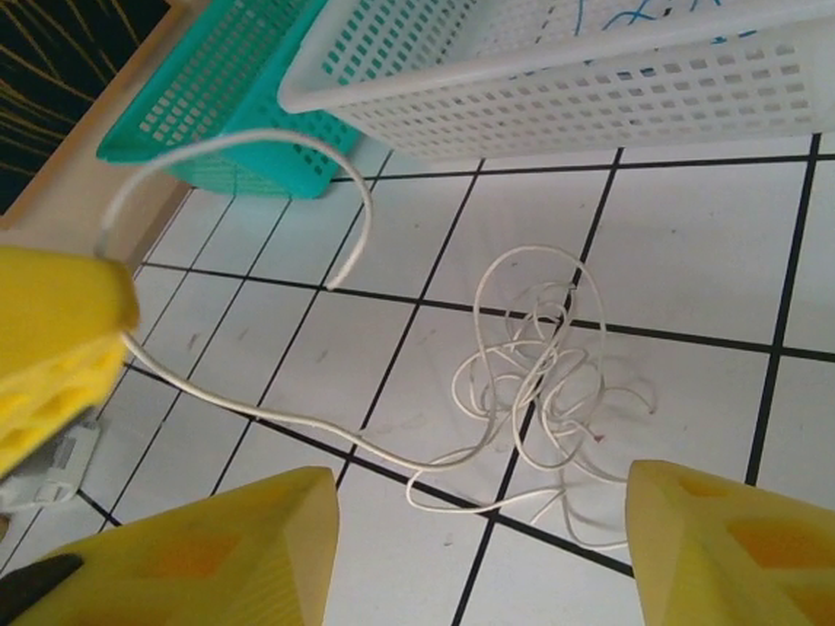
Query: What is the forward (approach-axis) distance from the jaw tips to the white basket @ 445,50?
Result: Still 0.428 meters.
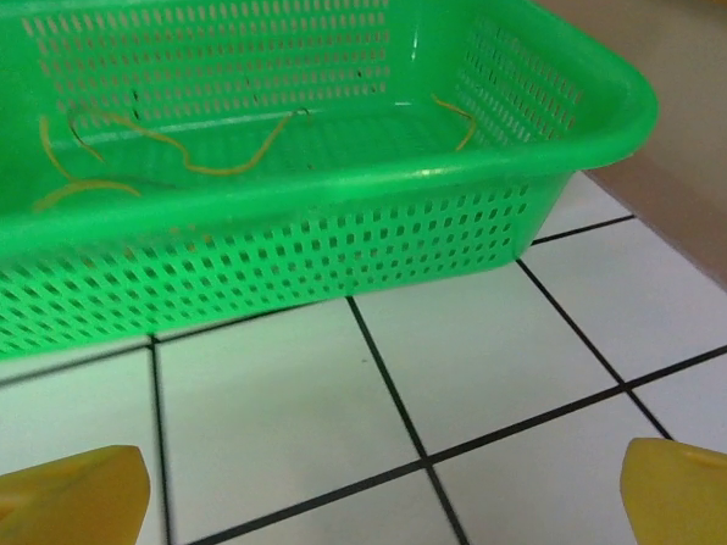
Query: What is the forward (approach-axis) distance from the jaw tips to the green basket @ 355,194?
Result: Still 0.090 meters.
